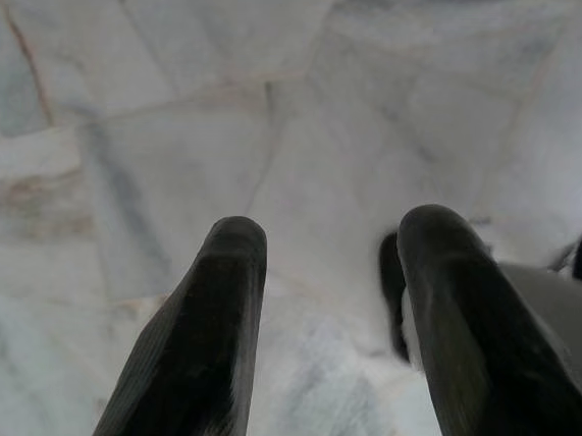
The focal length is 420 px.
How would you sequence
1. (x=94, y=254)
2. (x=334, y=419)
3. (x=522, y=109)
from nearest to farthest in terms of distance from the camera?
(x=522, y=109) → (x=334, y=419) → (x=94, y=254)

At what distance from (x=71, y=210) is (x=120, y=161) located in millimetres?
123

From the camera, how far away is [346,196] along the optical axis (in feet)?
2.079

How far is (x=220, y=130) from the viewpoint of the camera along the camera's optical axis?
66.5cm

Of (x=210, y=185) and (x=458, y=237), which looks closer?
(x=458, y=237)

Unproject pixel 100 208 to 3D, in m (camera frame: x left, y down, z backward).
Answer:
(0.321, -0.016, -0.708)

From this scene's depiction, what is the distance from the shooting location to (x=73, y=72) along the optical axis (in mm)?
716

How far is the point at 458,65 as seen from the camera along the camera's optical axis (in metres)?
0.598

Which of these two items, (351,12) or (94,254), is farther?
(94,254)

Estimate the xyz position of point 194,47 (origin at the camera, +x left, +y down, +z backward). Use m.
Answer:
(0.156, -0.275, -0.667)

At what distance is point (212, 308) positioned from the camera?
0.212 feet

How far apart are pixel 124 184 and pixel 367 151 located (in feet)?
1.320

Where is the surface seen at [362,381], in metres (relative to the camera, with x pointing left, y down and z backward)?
(-0.111, 0.255, -0.642)

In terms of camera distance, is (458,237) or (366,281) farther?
(366,281)

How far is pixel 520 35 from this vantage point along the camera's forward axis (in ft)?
1.910

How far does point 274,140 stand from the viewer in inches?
25.60

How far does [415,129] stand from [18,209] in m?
0.684

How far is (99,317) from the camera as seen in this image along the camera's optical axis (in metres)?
0.722

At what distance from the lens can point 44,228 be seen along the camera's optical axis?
2.395 ft

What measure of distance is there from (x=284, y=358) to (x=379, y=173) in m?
0.327

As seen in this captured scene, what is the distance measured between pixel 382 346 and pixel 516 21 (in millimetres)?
521

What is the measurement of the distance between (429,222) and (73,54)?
79.2 cm

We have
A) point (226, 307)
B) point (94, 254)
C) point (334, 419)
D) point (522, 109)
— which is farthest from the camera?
point (94, 254)
